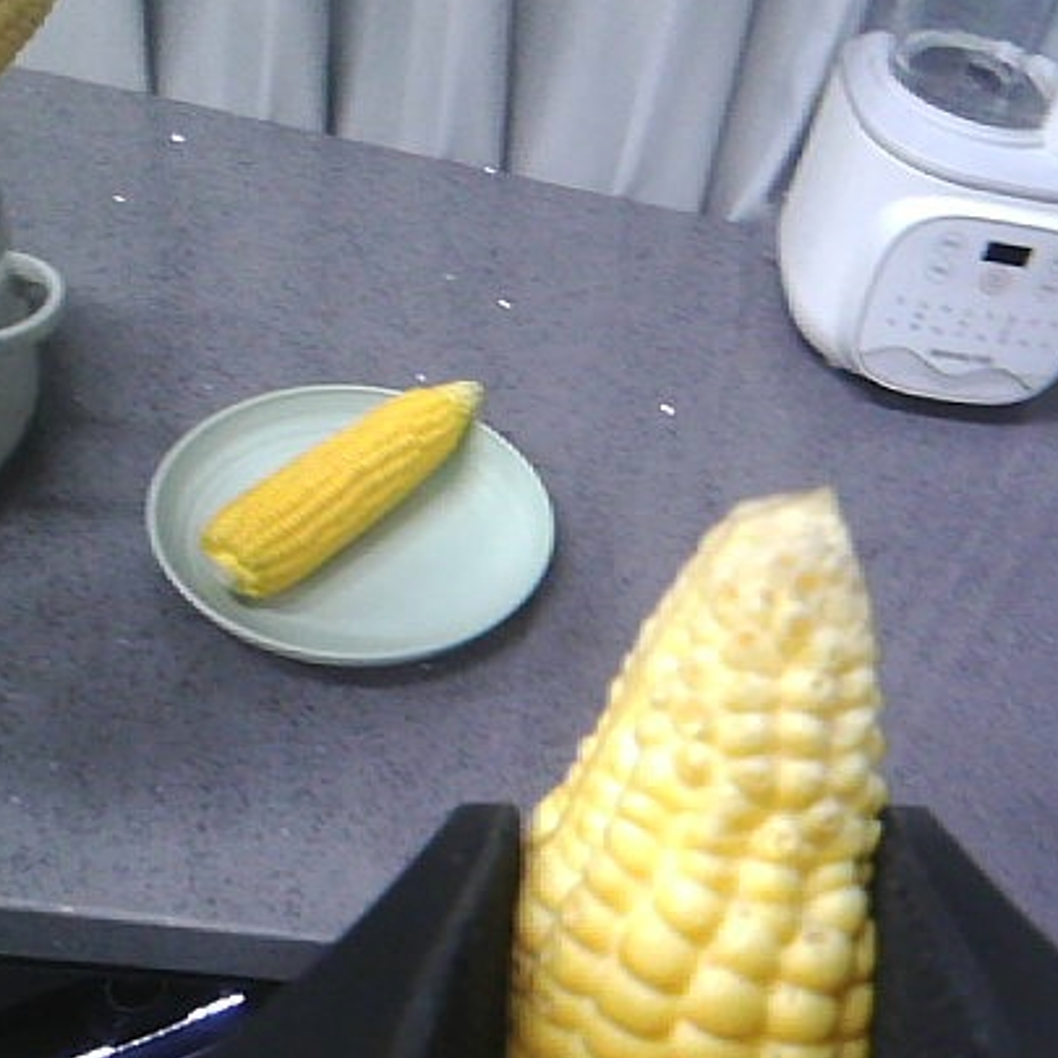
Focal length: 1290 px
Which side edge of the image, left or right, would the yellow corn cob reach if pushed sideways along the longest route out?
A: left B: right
B: right

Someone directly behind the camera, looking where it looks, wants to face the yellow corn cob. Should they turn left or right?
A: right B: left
B: left

